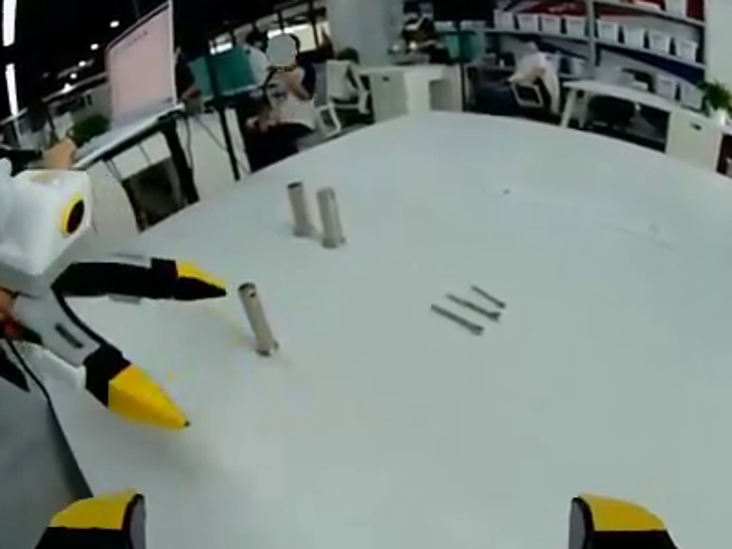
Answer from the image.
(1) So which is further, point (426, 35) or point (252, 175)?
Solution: Point (426, 35).
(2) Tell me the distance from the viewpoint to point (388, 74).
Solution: Approx. 3.2 m.
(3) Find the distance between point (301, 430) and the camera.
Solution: Approx. 0.2 m.
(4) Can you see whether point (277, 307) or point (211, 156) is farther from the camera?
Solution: Point (211, 156).
